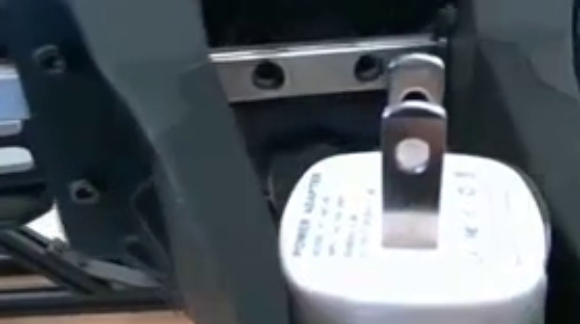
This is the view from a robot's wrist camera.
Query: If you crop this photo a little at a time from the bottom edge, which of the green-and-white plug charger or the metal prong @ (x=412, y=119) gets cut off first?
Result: The green-and-white plug charger.
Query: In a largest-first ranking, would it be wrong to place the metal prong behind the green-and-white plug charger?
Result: No.
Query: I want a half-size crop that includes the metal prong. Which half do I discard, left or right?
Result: Left.
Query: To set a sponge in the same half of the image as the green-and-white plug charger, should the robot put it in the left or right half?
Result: Right.
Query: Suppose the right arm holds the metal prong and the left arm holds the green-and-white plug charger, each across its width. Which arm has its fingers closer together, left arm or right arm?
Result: Right arm.
